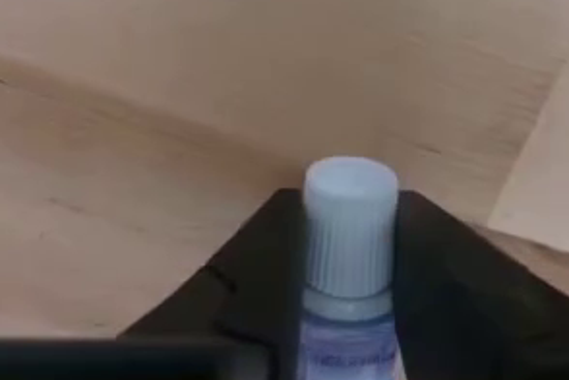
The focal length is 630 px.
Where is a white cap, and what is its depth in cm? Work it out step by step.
Position in the image: (351, 183)
Opposite edges: (351, 158), (351, 297)
Size in pixels = 297 - 158 = 139 px
Real size ≈ 2.2 cm
Distance from the camera = focal length * real size / size in pixels = 630 * 2.2 / 139 = 10.0 cm
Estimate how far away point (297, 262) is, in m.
0.083
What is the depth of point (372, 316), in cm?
9.9
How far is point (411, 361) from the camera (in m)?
0.087
